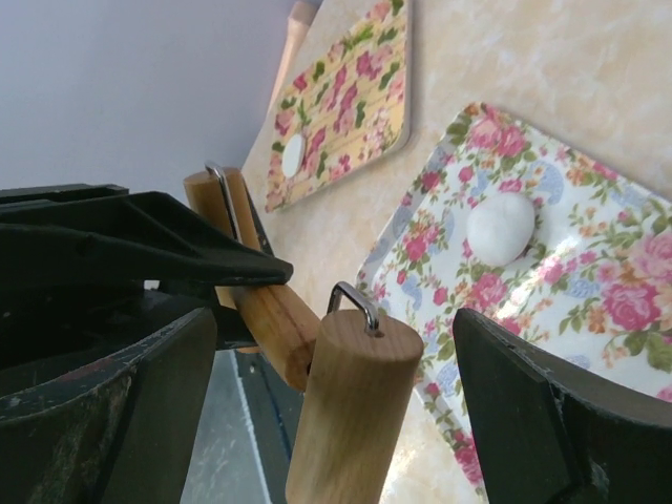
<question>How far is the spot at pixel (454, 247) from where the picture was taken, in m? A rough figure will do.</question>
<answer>0.38 m</answer>
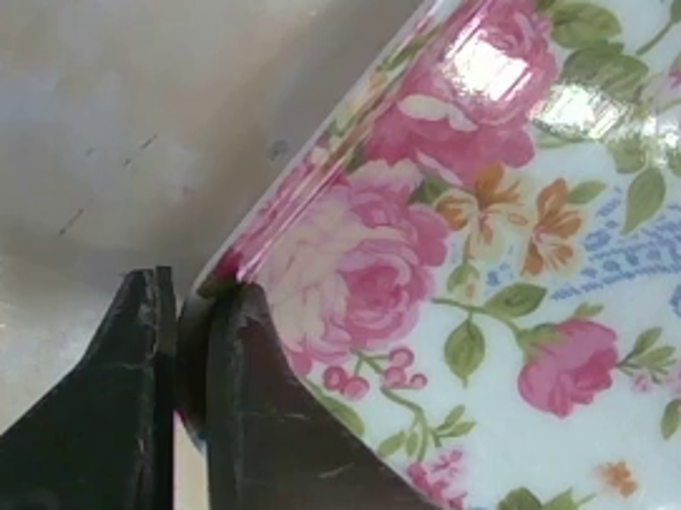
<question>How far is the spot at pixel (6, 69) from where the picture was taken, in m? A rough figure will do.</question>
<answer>0.14 m</answer>
